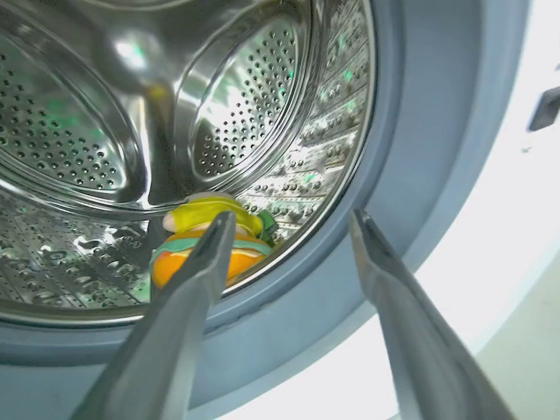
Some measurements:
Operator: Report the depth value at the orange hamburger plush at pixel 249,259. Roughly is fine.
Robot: From the lens, the orange hamburger plush at pixel 249,259 is about 28 centimetres away.
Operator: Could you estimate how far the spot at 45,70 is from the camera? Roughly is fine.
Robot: Looking through the camera, the spot at 45,70 is about 35 centimetres away.
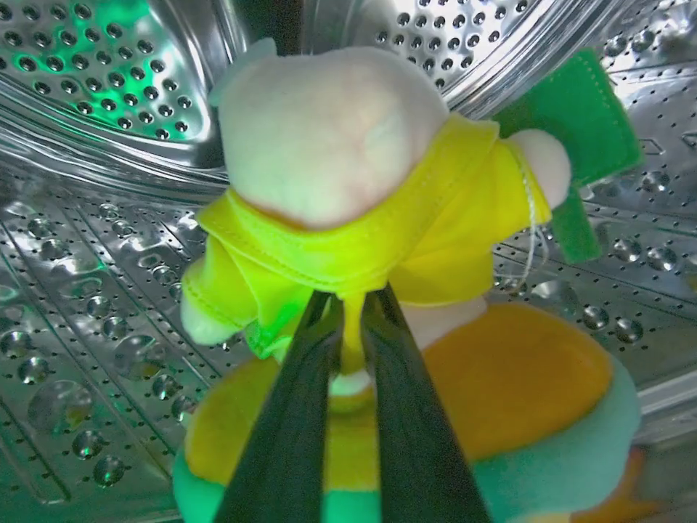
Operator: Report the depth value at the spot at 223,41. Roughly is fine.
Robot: From the lens, the spot at 223,41 is about 23 centimetres away.
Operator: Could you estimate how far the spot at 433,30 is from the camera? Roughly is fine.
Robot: Looking through the camera, the spot at 433,30 is about 24 centimetres away.
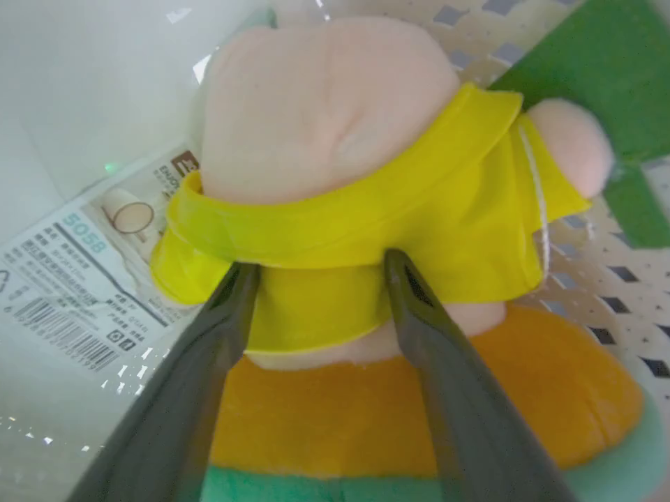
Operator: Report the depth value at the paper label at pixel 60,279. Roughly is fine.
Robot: From the lens, the paper label at pixel 60,279 is about 12 centimetres away.
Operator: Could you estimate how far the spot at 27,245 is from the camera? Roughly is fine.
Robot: Looking through the camera, the spot at 27,245 is about 11 centimetres away.
